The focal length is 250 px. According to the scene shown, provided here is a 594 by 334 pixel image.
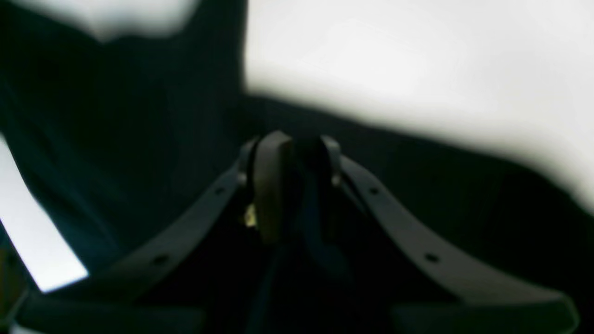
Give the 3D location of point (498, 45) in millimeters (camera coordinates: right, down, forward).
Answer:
(100, -61, 125)

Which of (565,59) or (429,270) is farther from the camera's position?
(565,59)

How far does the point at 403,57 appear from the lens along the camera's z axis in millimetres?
137

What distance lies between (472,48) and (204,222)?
14.9 centimetres

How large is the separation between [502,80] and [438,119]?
34 millimetres

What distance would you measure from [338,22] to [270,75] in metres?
0.05

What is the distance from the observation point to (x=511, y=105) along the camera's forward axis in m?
0.13

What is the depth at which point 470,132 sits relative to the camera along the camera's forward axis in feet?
0.43

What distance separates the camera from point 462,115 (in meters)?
0.13

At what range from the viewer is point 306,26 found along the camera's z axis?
0.15 m

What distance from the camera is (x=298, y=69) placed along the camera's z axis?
0.492ft

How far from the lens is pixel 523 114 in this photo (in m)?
0.12

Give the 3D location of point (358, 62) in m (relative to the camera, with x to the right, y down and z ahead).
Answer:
(0.034, -0.059, 0.143)

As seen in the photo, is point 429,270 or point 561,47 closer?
point 429,270

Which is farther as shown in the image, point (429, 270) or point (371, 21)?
point (371, 21)

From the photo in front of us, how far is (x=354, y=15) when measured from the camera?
142 millimetres

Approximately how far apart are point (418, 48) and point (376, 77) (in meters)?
0.03

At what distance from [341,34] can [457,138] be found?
0.08m

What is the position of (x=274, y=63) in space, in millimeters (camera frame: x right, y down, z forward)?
(-14, -62, 152)

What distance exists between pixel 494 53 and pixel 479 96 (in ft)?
0.07

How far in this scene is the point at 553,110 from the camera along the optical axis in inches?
4.77
